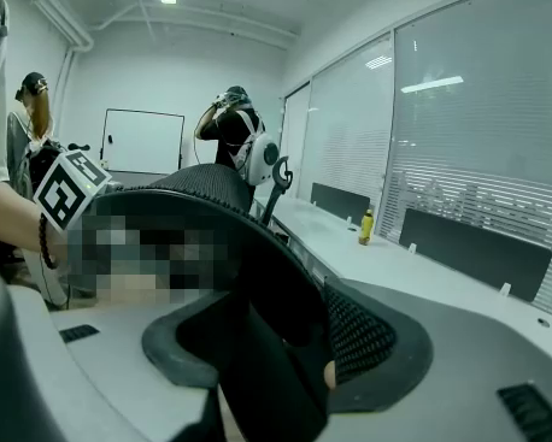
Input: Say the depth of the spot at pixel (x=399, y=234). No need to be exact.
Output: Roughly 1.0 m.
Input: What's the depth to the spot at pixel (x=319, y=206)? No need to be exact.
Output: Close to 1.8 m.
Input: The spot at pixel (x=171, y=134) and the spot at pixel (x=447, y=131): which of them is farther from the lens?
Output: It's the spot at pixel (x=171, y=134).
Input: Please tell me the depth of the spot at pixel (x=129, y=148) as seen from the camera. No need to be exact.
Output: The camera is 2.1 m from the spot at pixel (x=129, y=148).
